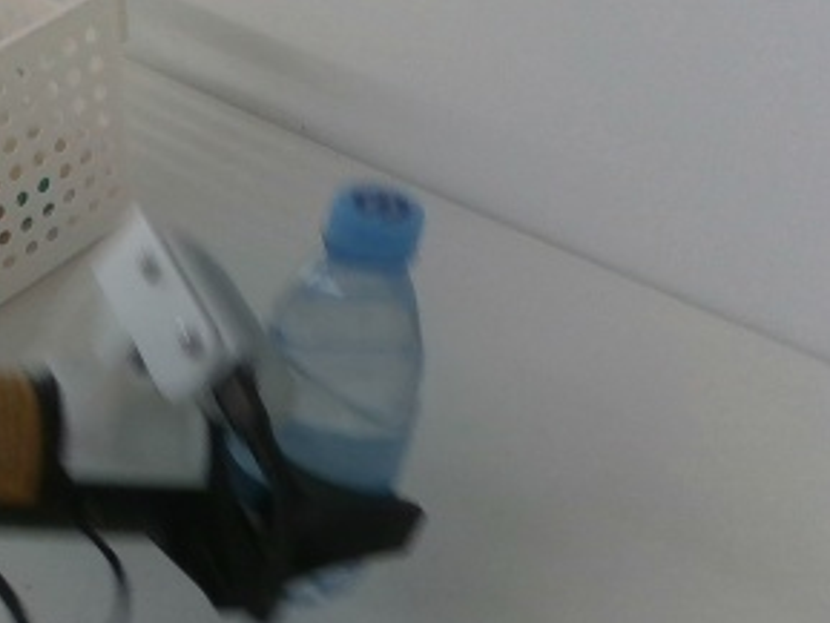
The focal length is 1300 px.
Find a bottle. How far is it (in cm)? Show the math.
Pixel: (346, 317)
Edges: (343, 483), (348, 187)
Apparent size = √((348 − 343)² + (483 − 187)²) = 296 px
Real size ≈ 10.1 cm
Distance from the camera = focal length × real size / apparent size = 1300 × 10.1 / 296 = 44.4 cm
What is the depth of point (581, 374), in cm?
63.2
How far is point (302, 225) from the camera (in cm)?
71.7
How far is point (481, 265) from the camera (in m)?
0.686
